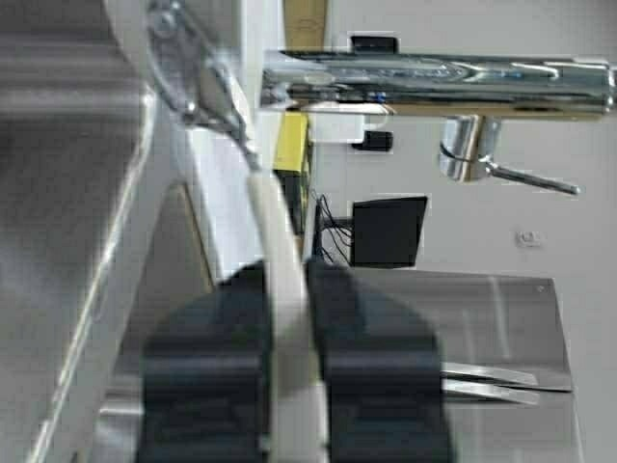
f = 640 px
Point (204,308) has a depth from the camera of 99 mm.
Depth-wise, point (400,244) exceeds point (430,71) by 2617 mm.
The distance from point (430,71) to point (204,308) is 404 mm.
